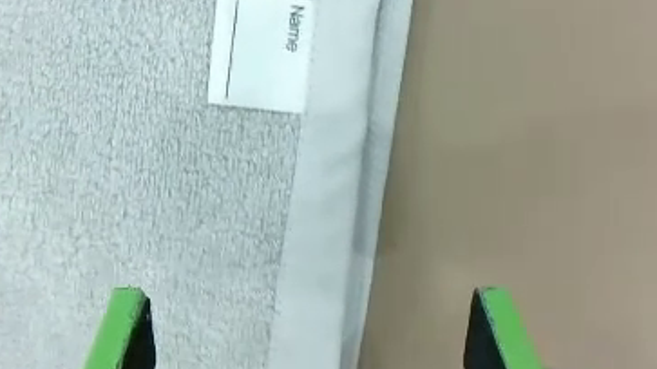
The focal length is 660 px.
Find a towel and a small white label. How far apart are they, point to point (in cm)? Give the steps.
Towel: pixel (31, 78), depth ≈ 18.8 cm
Small white label: pixel (261, 46), depth ≈ 17.9 cm
Gap across the image ≈ 7.2 cm
Depth gap = 18.8 - 17.9 = 0.9 cm
Straight-line distance = √(gap across the image² + depth gap²) = √(7.2² + 0.9²) = 7.3 cm
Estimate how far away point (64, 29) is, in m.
0.18
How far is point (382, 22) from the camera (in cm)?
17.5
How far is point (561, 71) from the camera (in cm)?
17.1
